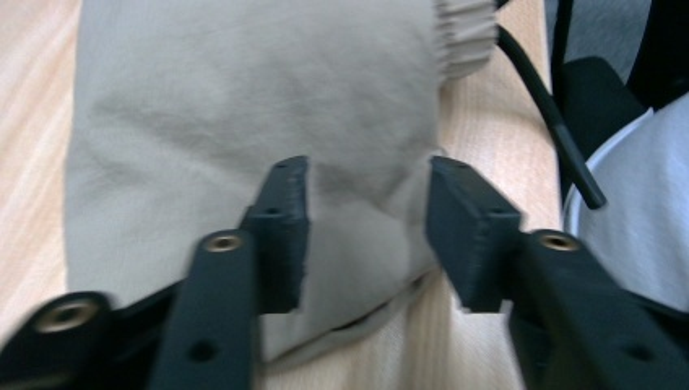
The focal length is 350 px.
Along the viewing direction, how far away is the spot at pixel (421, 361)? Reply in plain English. From where the picture was taken, the spot at pixel (421, 361) is about 10.1 centimeters away.
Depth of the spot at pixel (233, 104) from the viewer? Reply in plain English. From the viewpoint of this photo, the spot at pixel (233, 104) is 13.0 centimeters away.
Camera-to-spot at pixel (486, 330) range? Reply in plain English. From the lens, the spot at pixel (486, 330) is about 10.3 centimeters away.
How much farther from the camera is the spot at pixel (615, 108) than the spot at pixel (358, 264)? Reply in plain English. The offset in depth of the spot at pixel (615, 108) relative to the spot at pixel (358, 264) is 10.5 centimeters.
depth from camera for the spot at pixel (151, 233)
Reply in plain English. Relative to the camera, the spot at pixel (151, 233) sits at a depth of 12.1 centimeters.
